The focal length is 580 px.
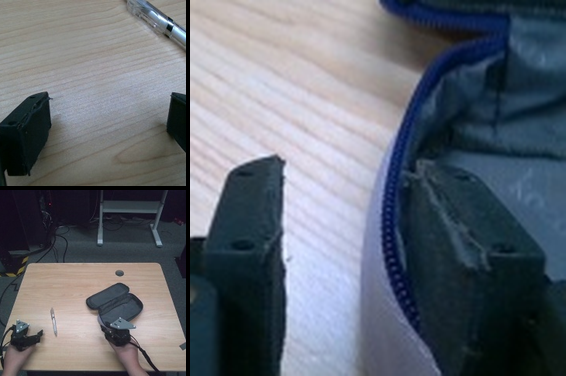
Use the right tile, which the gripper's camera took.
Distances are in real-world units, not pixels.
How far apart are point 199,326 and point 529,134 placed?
147 mm

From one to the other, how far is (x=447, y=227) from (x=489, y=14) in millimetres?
131

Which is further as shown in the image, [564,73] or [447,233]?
[564,73]

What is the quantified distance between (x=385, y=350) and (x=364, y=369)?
11 millimetres

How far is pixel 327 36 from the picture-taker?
0.229 meters

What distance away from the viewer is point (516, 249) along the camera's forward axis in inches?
3.07

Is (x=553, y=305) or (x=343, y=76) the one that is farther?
(x=343, y=76)

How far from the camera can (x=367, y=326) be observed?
0.141 meters

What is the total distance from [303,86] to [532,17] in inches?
3.13

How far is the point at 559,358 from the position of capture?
0.069 meters

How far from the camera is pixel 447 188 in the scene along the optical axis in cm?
9.6

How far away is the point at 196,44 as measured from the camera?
0.734ft

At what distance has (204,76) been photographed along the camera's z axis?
0.690 feet

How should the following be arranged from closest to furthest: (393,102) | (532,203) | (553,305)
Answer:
1. (553,305)
2. (532,203)
3. (393,102)

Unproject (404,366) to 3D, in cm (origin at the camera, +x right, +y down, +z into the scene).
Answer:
(0.5, 3.9, 12.9)

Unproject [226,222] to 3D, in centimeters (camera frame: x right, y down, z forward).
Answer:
(-2.1, 0.5, 7.9)

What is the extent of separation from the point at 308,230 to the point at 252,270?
0.307 feet

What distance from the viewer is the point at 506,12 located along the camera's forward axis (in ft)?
0.644

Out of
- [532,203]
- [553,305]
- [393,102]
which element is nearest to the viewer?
[553,305]

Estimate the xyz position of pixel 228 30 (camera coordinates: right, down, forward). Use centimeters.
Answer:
(-6.1, -6.4, 22.9)

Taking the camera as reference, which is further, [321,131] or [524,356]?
[321,131]

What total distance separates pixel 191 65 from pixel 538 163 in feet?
0.424

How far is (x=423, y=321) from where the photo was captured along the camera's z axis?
0.316 feet
